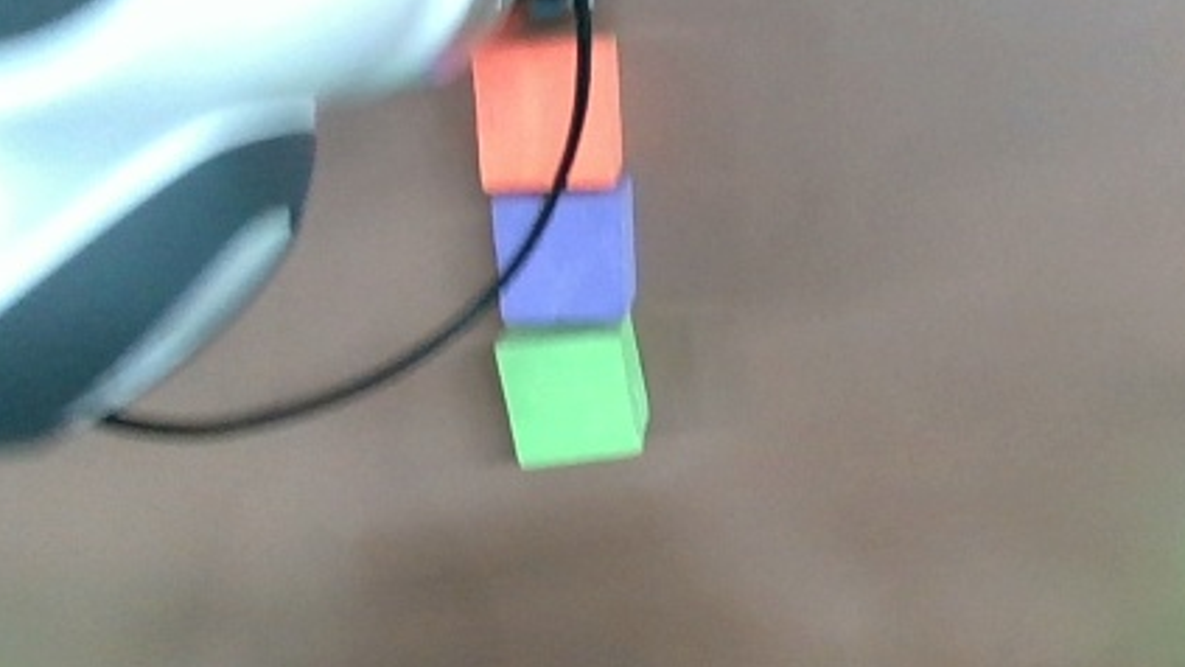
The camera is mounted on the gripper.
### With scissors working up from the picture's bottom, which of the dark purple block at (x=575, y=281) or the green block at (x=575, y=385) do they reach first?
The green block

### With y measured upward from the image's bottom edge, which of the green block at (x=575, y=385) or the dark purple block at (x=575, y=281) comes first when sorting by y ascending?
The green block

